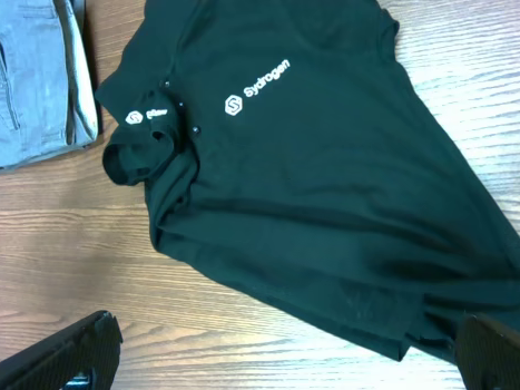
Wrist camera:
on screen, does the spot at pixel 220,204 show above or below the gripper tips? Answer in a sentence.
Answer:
In the shot, the spot at pixel 220,204 is above the gripper tips.
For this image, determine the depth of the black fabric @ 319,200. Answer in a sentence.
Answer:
The depth is 16.0 inches.
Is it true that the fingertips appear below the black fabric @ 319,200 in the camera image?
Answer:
Yes.
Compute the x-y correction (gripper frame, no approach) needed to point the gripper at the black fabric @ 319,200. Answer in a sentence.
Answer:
Shift 1.3 inches to the right and 3.9 inches down.
